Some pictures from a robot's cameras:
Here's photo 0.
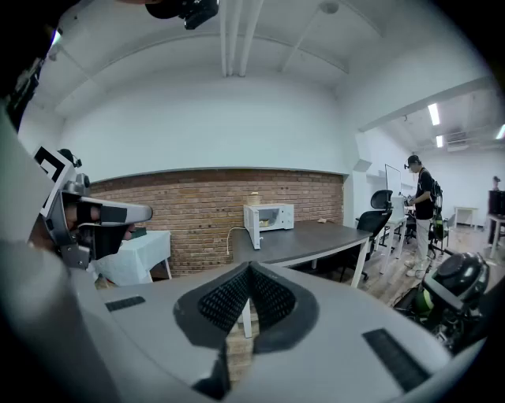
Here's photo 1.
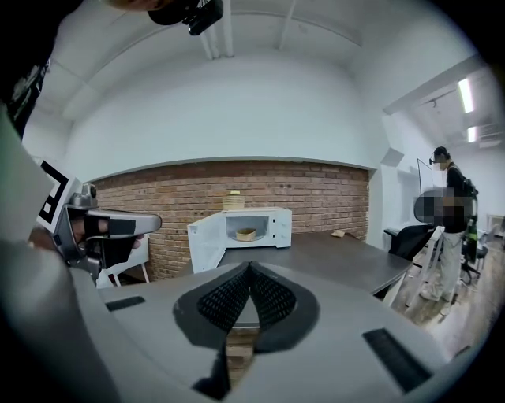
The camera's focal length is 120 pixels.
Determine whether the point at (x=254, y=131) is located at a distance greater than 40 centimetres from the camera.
yes

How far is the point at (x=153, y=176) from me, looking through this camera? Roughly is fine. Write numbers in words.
ninety-seven centimetres

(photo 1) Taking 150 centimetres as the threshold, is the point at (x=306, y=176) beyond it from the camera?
no

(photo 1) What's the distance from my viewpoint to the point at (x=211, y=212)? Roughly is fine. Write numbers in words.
one hundred one centimetres

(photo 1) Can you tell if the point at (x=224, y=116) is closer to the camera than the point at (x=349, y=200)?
yes

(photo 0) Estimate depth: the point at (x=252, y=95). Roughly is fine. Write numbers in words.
one hundred eighteen centimetres

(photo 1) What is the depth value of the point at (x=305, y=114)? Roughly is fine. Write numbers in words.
eighty-nine centimetres

